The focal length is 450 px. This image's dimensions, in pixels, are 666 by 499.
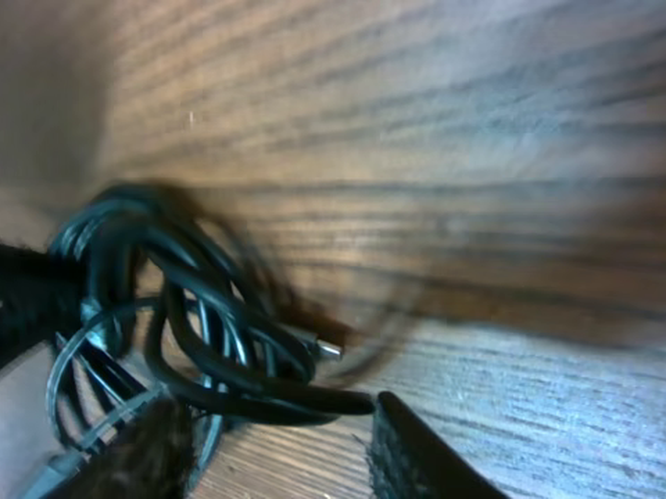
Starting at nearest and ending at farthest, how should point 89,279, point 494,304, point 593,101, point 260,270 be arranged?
point 593,101 < point 494,304 < point 260,270 < point 89,279

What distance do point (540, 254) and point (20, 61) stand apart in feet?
0.64

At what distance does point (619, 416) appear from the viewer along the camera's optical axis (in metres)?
0.10

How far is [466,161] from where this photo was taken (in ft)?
0.33

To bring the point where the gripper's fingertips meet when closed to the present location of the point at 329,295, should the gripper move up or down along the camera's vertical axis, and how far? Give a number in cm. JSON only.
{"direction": "up", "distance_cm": 2.1}

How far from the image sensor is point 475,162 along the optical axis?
98mm

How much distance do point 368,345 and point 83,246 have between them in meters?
0.11

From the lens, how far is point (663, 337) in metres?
0.09

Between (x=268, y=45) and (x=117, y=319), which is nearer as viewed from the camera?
(x=268, y=45)

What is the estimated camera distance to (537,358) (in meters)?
0.10

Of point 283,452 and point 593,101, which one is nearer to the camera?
point 593,101

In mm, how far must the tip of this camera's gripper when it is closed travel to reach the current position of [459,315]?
47

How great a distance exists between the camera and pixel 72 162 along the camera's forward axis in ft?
0.55

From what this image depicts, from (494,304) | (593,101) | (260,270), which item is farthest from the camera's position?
(260,270)

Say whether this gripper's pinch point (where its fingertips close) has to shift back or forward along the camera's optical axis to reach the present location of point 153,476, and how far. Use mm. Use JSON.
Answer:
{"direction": "back", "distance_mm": 32}

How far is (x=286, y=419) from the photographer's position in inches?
4.52

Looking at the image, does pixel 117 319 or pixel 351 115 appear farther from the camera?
pixel 117 319

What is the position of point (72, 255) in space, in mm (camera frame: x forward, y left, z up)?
(157, 96, -2)

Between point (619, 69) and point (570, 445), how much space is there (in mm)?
80

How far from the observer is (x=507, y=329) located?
0.11 meters

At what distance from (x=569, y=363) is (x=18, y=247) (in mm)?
173

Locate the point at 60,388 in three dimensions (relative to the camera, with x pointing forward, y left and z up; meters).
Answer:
(0.168, 0.108, -0.055)

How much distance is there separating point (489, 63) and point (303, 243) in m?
0.06

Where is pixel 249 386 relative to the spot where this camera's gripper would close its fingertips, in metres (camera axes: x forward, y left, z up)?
(0.012, 0.010, 0.002)

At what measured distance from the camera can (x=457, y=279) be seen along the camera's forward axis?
0.11 meters

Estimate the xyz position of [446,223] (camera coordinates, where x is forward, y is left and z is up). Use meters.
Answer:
(0.105, -0.025, 0.006)

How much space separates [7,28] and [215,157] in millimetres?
113
